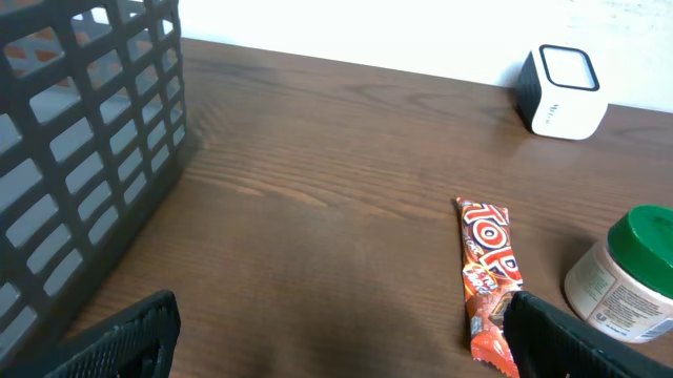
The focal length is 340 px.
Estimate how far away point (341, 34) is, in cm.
55.4
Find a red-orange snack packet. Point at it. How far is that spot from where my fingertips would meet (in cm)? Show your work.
Where the fingertips would meet: pixel (335, 310), depth ≈ 9.5 cm
Red-orange snack packet: pixel (491, 276), depth ≈ 26.9 cm
Ahead = object depth - fingertip depth = 26.9 - 9.5 = 17.4 cm
Right of the fingertips ≈ 12.1 cm
Down from the fingertips ≈ 3.5 cm
Straight-line distance = √(ahead² + right² + down²) = √(17.4² + 12.1² + 3.5²) = 21.5 cm
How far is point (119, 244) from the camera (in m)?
0.249
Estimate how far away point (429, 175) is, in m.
0.374
